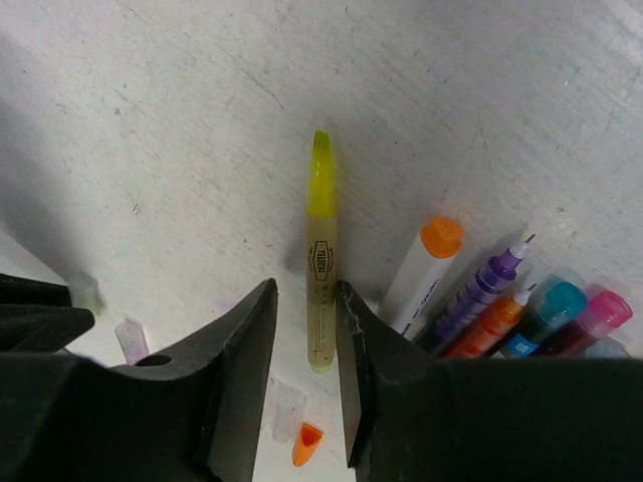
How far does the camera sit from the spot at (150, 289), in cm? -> Approximately 21.0 cm.
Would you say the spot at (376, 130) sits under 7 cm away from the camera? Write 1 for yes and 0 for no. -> 0
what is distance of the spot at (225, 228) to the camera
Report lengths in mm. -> Approximately 161 mm.
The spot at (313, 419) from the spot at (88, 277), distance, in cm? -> Approximately 15.5 cm.
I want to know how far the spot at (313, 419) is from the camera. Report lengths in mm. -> Approximately 214 mm.
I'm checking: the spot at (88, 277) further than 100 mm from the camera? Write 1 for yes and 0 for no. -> 1
